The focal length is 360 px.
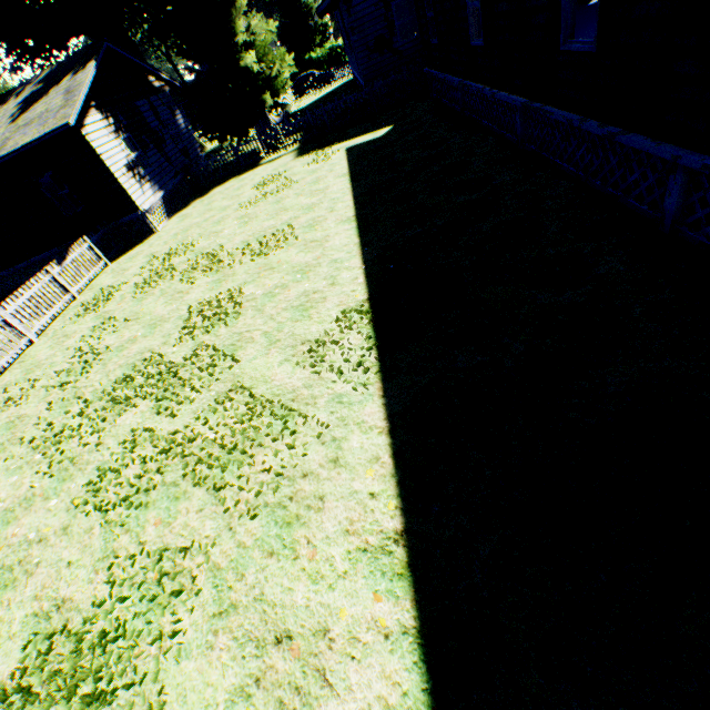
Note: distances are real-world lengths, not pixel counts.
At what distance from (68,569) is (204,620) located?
234 centimetres

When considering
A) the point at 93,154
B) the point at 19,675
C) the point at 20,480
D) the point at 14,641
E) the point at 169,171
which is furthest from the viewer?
the point at 169,171

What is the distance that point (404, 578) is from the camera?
306 cm

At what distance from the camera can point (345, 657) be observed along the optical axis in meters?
2.82

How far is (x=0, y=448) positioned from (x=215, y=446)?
559 centimetres

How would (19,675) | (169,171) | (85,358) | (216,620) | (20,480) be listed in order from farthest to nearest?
(169,171)
(85,358)
(20,480)
(19,675)
(216,620)

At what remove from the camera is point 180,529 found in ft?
13.9

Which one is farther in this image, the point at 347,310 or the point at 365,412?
the point at 347,310

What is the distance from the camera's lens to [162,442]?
5496 millimetres

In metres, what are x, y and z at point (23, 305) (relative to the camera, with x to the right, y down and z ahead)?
(-10.35, -1.54, 11.09)

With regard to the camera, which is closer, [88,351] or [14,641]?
[14,641]

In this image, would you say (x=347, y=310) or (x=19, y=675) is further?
(x=347, y=310)

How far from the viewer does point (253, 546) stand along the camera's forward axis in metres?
3.76

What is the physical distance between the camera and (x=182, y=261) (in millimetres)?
11711

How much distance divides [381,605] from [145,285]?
11.6 meters

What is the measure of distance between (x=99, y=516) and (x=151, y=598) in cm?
183

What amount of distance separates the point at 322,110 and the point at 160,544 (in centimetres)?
1991

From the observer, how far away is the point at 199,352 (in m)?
7.07

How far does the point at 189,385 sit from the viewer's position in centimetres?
636

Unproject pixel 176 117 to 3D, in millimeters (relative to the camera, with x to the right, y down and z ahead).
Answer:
(-10431, -13940, 20797)

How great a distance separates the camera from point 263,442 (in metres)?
4.76

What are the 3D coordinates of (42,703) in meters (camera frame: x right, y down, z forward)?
(-2.89, 3.23, 3.29)

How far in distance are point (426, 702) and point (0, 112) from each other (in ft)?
78.5
